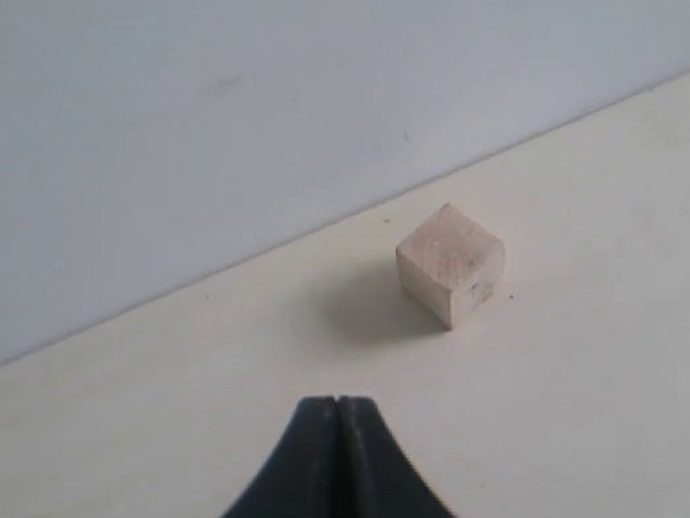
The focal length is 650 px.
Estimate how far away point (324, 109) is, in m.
0.324
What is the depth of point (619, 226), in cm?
36.0
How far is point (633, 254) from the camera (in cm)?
34.9
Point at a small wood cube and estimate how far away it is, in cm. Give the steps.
Position in the image: (451, 258)
Edge pixels: (416, 228), (486, 298)
Size in the image = √((486 - 416)² + (298 - 228)²) = 99 px
Actual size ≈ 5.2 cm
Depth = focal length × actual size / size in the image = 650 × 5.2 / 99 = 34.1 cm
